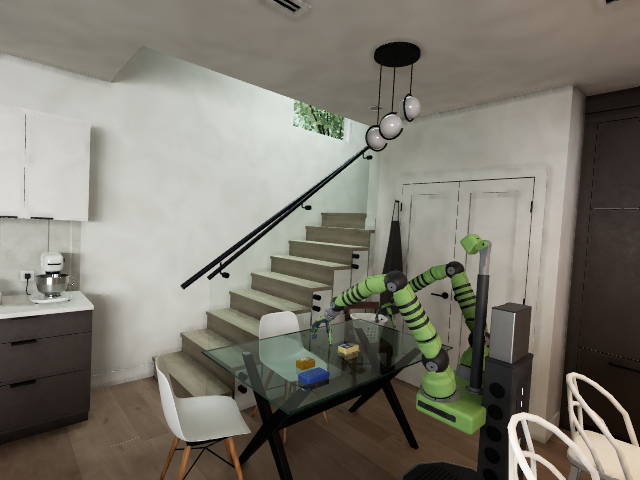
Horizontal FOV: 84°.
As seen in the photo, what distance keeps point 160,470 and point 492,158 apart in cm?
339.4

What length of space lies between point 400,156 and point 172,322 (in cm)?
293.5

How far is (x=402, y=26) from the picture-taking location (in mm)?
2010

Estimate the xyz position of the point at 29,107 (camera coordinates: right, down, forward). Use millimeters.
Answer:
(-2269, -1035, 2767)

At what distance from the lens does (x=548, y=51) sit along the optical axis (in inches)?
86.38

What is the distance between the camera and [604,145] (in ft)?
9.126

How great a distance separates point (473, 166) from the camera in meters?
3.180

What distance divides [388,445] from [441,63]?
2747mm

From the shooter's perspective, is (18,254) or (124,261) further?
(124,261)

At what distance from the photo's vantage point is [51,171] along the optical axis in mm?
2626

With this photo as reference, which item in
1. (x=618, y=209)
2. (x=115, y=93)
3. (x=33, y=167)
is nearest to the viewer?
(x=33, y=167)

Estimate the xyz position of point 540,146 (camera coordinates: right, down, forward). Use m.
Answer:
(1.736, -0.736, 2.789)

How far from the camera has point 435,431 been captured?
2.820 m

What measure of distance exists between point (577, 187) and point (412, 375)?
226.6cm

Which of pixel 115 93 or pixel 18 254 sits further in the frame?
pixel 115 93

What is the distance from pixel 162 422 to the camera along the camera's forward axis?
2.740 metres

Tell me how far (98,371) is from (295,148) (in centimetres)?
319.6

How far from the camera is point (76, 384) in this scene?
259.4 centimetres

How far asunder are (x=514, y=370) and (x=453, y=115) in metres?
2.559

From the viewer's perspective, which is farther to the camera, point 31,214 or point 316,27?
point 31,214

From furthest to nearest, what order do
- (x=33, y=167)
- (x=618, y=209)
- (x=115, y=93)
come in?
1. (x=115, y=93)
2. (x=618, y=209)
3. (x=33, y=167)

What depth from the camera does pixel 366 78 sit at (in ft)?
8.985

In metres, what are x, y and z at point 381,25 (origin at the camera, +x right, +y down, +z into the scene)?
(0.349, -1.218, 2.011)
